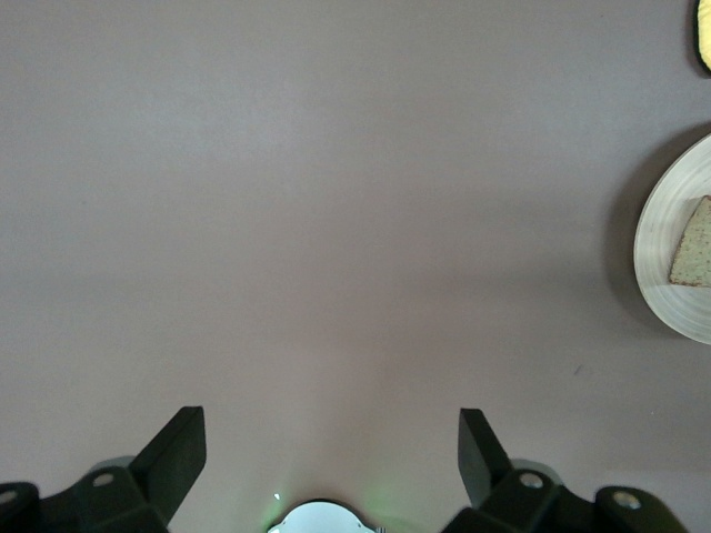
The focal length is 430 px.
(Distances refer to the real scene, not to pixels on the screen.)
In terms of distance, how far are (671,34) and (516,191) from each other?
0.252 meters

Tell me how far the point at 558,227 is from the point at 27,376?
0.829 meters

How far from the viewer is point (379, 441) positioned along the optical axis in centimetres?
67.8

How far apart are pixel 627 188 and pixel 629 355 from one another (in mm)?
245

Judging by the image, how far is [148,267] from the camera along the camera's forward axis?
617 mm

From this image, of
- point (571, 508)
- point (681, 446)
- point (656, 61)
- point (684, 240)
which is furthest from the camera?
point (681, 446)

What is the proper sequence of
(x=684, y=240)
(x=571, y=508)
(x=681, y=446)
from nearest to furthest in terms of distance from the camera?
1. (x=571, y=508)
2. (x=684, y=240)
3. (x=681, y=446)

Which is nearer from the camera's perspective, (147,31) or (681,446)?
(147,31)

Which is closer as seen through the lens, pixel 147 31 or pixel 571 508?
pixel 571 508

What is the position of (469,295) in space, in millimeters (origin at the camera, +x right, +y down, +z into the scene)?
(156, 35, 610)

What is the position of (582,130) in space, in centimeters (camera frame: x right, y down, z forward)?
(28.7, -18.1, 54.8)

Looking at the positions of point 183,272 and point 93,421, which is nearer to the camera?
point 183,272

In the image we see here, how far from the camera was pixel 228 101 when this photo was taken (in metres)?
0.553

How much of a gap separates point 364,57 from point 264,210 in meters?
0.234

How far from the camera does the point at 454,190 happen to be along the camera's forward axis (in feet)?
1.874

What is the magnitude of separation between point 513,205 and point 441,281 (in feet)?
0.459

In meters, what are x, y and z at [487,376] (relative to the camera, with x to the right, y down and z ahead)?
(0.191, 0.158, 0.642)

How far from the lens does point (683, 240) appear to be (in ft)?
1.846

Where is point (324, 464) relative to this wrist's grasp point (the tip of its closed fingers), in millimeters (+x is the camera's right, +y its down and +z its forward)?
(-45, 250, 529)

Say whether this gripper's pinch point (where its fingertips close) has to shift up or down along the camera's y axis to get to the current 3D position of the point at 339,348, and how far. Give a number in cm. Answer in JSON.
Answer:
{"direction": "down", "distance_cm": 5.1}

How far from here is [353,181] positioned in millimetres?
572

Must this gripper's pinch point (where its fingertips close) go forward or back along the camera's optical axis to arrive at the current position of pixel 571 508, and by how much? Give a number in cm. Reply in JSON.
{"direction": "back", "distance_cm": 6.3}

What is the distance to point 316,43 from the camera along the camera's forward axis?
1.740 ft

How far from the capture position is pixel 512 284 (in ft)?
1.979

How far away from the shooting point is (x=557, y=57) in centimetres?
52.6

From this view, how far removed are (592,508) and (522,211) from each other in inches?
20.54

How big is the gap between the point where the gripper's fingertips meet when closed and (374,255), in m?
0.443
